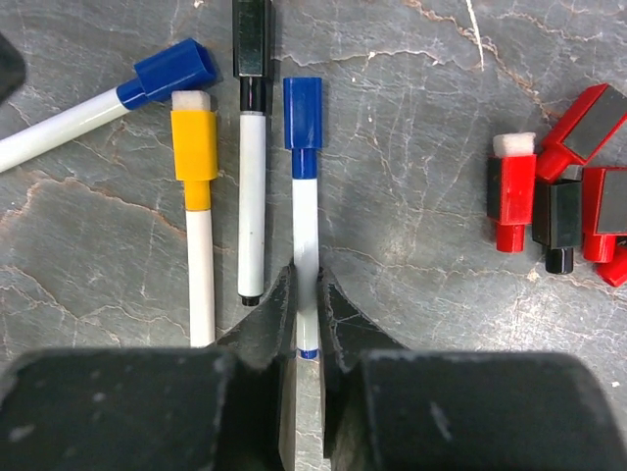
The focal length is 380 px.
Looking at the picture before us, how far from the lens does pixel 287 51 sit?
5.29 inches

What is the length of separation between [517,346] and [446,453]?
14.7 centimetres

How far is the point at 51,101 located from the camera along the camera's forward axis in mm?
142

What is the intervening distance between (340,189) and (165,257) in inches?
2.96

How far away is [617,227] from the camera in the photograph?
0.425 ft

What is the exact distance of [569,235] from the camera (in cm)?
13.1

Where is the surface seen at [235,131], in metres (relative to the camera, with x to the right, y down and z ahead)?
(-0.029, -0.039, 0.142)

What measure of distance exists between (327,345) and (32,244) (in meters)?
0.143

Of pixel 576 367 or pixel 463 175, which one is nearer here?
pixel 576 367

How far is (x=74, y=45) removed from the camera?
0.138 m

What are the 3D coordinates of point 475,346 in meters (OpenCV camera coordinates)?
(0.066, 0.045, 0.155)

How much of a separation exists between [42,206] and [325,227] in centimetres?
11.4

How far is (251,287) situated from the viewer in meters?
0.145

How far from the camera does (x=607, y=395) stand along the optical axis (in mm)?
157

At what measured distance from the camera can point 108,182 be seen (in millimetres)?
148

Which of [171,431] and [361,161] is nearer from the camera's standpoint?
[171,431]

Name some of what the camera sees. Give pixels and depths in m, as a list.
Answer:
- pen caps (194, 132): 0.131 m
- black-capped pen (251, 147): 0.134 m
- blue-capped pen (305, 206): 0.137 m

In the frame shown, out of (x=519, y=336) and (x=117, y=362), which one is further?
(x=519, y=336)
